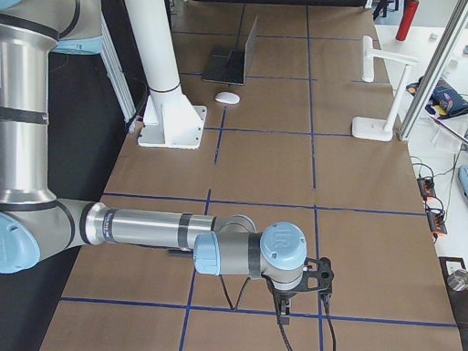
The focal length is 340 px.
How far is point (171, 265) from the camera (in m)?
1.099
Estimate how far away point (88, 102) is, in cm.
129.1
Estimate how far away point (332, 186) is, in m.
1.298
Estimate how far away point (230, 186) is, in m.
1.295
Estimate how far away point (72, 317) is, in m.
1.005
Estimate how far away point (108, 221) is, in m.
0.714
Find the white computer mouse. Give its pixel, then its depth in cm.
(226, 98), 157.5 cm
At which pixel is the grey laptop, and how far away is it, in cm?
(227, 67), 173.8 cm
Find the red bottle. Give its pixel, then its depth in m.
(408, 14), 2.003 m
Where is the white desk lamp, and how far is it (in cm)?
(365, 128), 145.2 cm
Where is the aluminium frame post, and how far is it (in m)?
(461, 14), 1.017 m
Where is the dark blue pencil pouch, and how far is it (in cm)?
(445, 100), 171.6 cm
